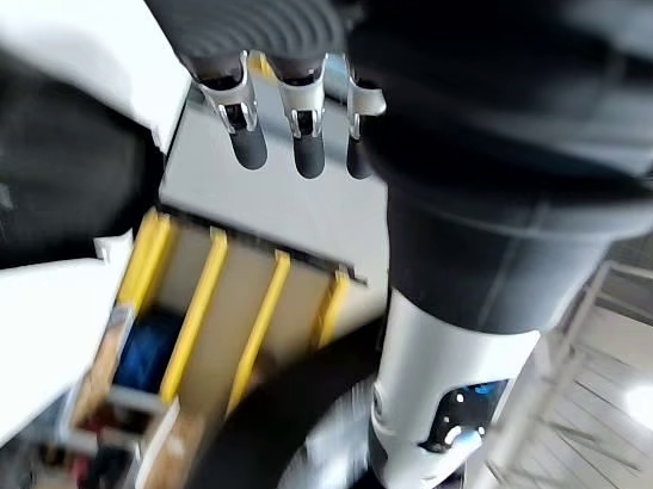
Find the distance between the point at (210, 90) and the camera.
Approx. 4.9 inches
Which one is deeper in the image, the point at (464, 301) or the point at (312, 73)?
The point at (312, 73)
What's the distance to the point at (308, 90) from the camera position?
Approx. 5.3 inches
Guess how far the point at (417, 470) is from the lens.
Approx. 5.1 inches
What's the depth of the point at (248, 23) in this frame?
Approx. 2.8 inches
